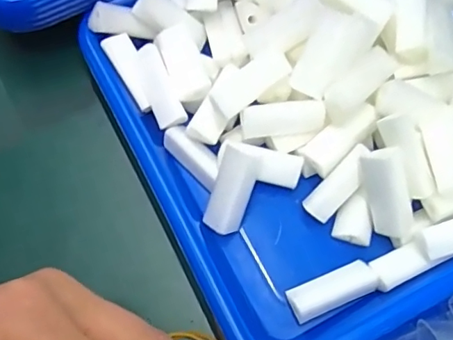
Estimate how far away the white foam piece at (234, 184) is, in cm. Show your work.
Endpoints: (245, 151), (219, 234)
True size ≈ 4.7 cm
Apparent size = √((245 - 219)² + (234 - 151)²) = 87 px
Focal length ≈ 520 px
Distance from the camera = focal length × true size / apparent size = 520 × 4.7 / 87 = 28.1 cm
